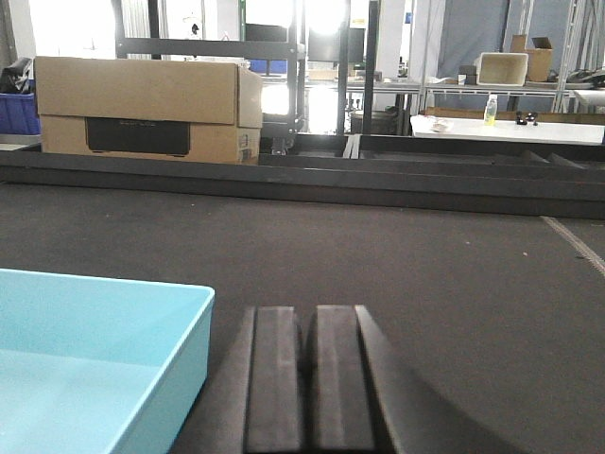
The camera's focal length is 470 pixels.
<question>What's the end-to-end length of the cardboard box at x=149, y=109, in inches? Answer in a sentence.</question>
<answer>Judging from the image, the cardboard box at x=149, y=109 is about 20.3 inches long.</answer>
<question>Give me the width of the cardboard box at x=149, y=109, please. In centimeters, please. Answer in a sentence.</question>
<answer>The cardboard box at x=149, y=109 measures 21.8 centimeters across.</answer>
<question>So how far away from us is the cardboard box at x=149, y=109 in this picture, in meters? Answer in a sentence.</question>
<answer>Measured from the camera, the cardboard box at x=149, y=109 is 1.060 meters away.</answer>
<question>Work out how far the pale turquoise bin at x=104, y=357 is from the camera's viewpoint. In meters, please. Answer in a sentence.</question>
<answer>Relative to the camera, the pale turquoise bin at x=104, y=357 sits at a depth of 0.518 meters.</answer>
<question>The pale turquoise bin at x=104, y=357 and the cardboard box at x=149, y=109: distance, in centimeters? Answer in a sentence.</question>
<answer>The vector from the pale turquoise bin at x=104, y=357 to the cardboard box at x=149, y=109 has a length of 68.2 centimeters.</answer>
